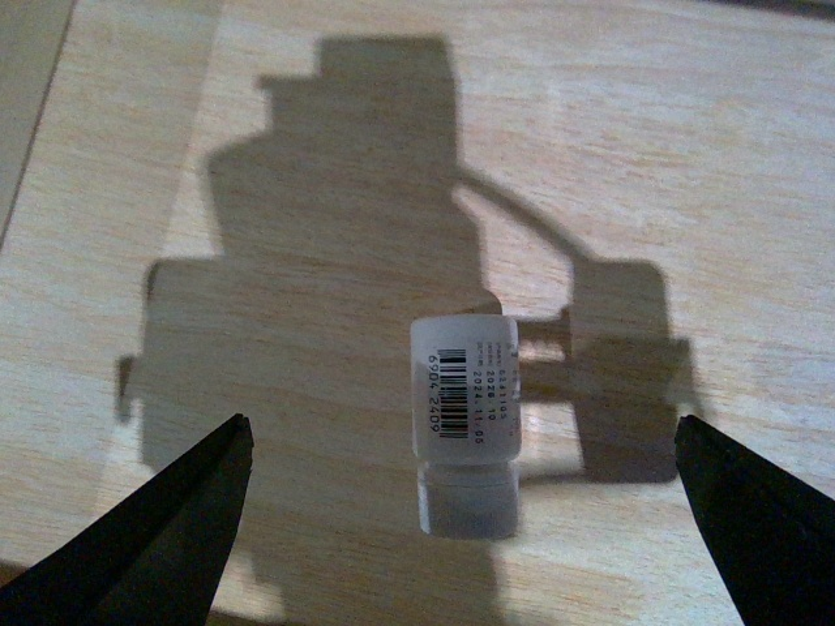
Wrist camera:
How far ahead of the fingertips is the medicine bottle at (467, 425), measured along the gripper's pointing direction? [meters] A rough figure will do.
0.02 m more.
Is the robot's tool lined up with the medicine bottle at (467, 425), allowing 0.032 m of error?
Yes
